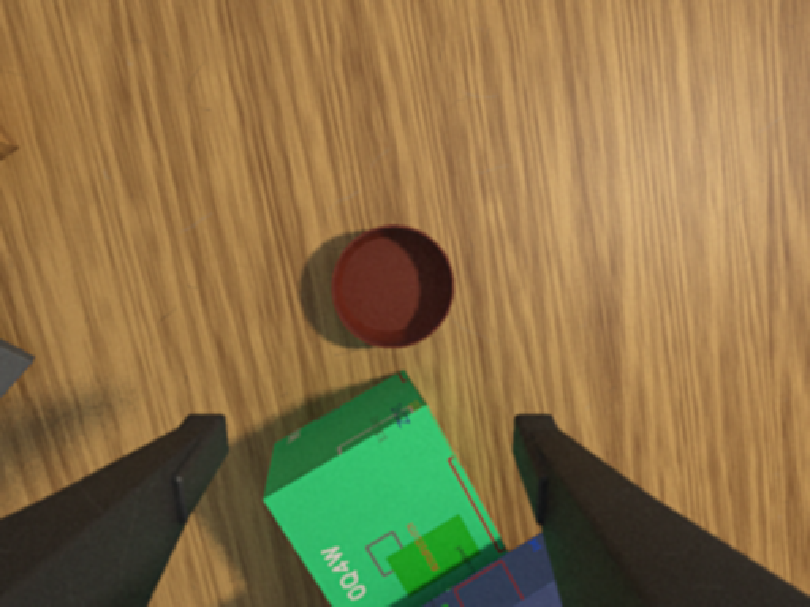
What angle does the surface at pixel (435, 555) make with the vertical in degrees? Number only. 90
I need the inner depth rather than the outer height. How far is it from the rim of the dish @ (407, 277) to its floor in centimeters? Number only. 1.8
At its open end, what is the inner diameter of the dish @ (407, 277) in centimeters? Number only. 6.3
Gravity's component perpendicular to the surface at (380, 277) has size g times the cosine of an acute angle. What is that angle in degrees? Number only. 0
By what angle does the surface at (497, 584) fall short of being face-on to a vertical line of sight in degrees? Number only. 60
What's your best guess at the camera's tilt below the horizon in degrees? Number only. 78
